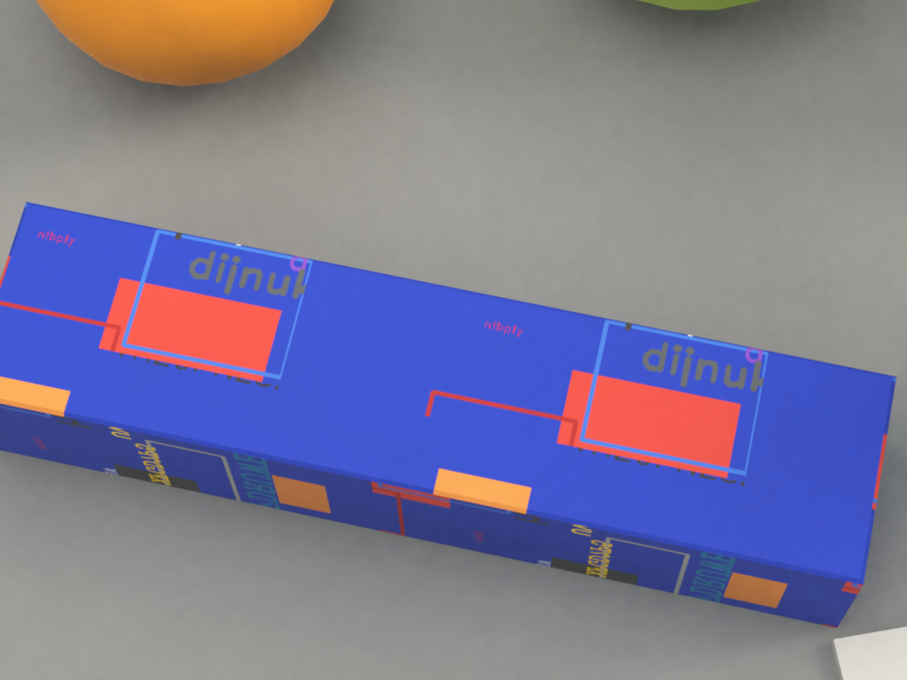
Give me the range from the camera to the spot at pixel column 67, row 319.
17.9 inches
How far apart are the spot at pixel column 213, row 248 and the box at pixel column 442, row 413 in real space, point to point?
2.4 inches
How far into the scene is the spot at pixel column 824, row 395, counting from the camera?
17.6 inches
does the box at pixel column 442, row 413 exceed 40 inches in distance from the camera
nope
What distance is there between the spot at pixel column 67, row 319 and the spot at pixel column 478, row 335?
3.4 inches
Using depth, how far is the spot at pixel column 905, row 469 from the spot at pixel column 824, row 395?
1.7 inches
